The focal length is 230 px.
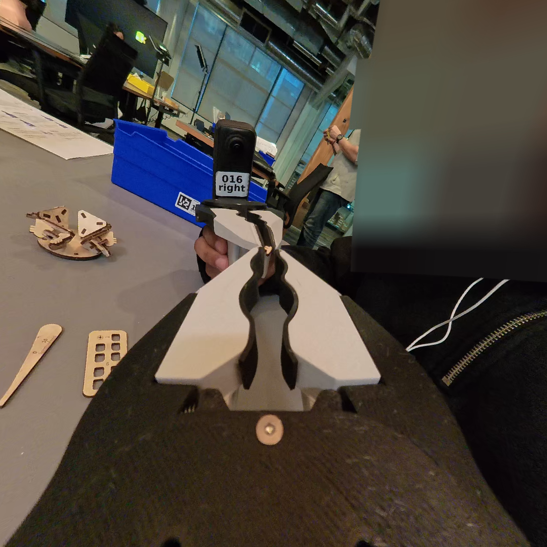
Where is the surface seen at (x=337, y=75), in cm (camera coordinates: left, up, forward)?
(-108.1, 335.5, 388.0)

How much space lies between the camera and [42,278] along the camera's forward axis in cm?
19.8

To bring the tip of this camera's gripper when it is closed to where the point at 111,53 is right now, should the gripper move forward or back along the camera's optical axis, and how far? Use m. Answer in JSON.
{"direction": "forward", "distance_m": 1.381}

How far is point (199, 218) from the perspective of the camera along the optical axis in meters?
0.215

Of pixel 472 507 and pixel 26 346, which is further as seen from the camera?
pixel 26 346

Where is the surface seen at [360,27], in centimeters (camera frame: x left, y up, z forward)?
(-110.4, 310.7, 290.1)

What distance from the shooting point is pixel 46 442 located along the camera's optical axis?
4.86 inches

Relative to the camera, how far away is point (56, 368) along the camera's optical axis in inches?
5.98

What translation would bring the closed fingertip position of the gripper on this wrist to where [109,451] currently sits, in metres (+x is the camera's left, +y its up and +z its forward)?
(0.036, -0.053, -0.103)

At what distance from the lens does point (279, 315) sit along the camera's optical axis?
1.132 ft

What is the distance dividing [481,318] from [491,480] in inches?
4.39

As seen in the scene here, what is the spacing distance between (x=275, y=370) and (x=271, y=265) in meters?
0.165

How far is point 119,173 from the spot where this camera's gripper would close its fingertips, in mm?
404

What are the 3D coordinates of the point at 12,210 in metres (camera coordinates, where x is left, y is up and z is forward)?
(0.276, 0.066, 0.242)

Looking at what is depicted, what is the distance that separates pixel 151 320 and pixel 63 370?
7.5cm

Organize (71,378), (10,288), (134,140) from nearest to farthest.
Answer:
(71,378) < (10,288) < (134,140)

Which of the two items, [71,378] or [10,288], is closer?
[71,378]

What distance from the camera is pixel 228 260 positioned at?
232 mm

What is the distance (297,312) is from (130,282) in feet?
0.750

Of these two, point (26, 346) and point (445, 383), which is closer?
point (26, 346)

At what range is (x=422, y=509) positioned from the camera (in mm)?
40

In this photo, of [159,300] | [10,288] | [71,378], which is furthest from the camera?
[159,300]

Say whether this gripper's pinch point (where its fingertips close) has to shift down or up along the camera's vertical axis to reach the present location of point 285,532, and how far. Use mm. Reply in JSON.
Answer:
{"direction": "down", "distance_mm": 57}

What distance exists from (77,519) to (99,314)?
19.8cm

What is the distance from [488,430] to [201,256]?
278mm

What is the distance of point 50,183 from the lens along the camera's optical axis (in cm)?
31.7

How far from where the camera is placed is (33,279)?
0.193 meters
